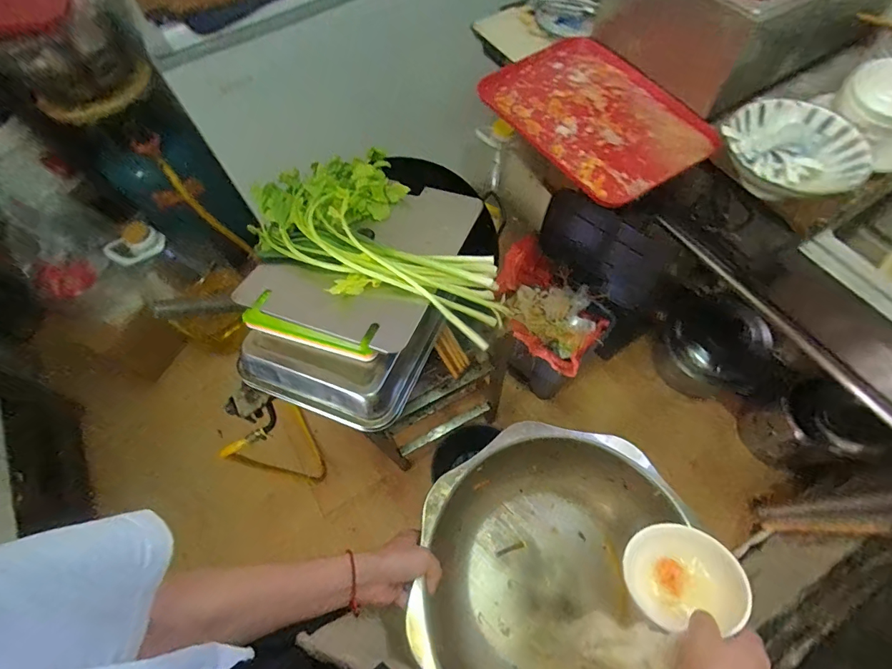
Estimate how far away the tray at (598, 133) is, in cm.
74.2
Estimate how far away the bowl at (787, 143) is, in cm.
65.3
